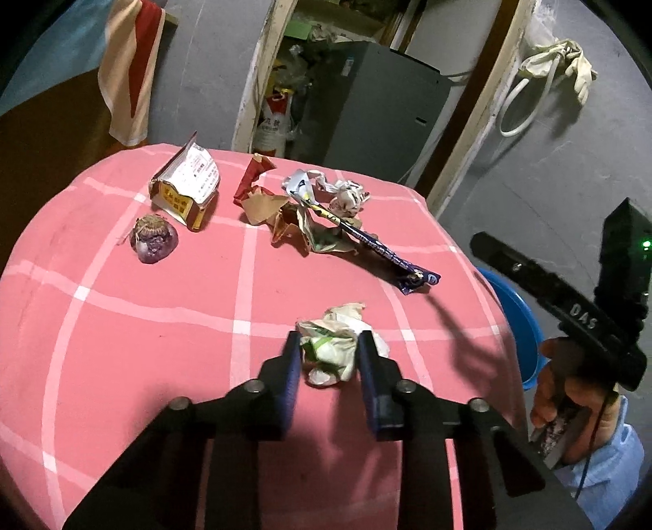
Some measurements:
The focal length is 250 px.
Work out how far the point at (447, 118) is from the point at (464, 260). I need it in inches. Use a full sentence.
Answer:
The segment joining the point at (447, 118) and the point at (464, 260) has a length of 42.4 inches.
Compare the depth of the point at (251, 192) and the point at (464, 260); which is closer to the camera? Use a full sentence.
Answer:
Of the point at (464, 260) and the point at (251, 192), the one nearer the lens is the point at (251, 192).
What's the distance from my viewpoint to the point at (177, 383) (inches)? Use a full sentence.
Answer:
The photo places the point at (177, 383) at a depth of 3.7 inches.
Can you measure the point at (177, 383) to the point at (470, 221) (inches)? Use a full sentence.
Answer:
Going straight from the point at (177, 383) to the point at (470, 221) covers 40.0 inches.
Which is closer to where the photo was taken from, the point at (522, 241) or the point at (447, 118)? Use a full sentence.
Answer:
Comparing the point at (522, 241) and the point at (447, 118), the smaller distance from the camera belongs to the point at (522, 241).
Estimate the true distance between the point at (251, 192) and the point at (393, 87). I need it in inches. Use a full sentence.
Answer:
The direct distance between the point at (251, 192) and the point at (393, 87) works out to 38.5 inches.
